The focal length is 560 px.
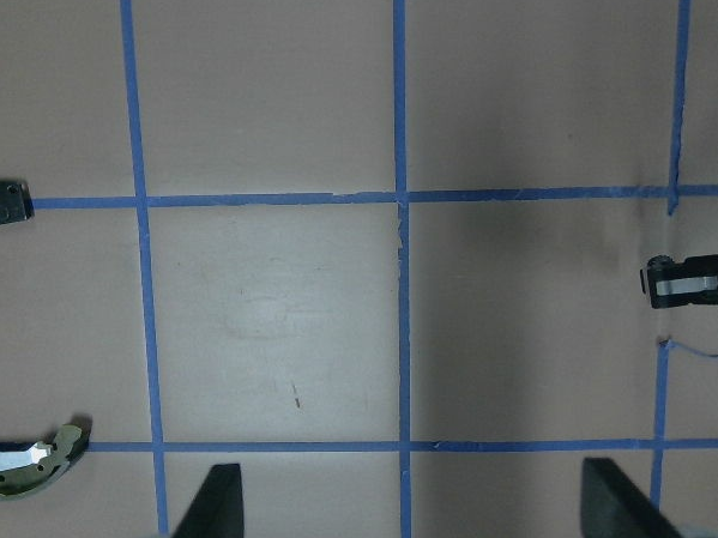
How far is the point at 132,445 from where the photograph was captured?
1.792 ft

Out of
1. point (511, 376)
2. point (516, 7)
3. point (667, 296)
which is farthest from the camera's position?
point (511, 376)

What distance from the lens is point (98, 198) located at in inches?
20.28

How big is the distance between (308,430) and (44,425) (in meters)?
0.26

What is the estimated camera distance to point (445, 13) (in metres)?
0.48

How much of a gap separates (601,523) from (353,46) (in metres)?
0.44

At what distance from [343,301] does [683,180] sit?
0.33 m

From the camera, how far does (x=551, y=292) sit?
0.51 meters

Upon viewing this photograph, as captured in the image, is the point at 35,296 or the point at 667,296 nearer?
the point at 667,296

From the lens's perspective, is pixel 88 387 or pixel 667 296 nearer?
pixel 667 296

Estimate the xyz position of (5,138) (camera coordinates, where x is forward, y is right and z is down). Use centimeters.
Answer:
(51.1, -32.3, -12.0)

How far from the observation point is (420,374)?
525 mm

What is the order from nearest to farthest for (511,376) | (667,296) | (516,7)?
1. (667,296)
2. (516,7)
3. (511,376)

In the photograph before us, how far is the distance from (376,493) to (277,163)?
13.00 inches

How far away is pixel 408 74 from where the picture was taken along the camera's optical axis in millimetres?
490

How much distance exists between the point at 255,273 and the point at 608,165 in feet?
1.09

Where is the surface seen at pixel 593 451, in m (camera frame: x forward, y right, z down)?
(0.528, 0.225, 0.175)

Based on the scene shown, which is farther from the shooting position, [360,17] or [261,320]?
[261,320]

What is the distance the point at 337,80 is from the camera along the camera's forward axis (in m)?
0.49

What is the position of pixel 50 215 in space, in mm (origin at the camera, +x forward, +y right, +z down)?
(519, -286, -50)

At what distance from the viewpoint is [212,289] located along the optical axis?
52.2 cm

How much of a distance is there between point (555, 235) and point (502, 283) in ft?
0.21

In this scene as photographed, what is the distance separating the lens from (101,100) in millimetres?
503
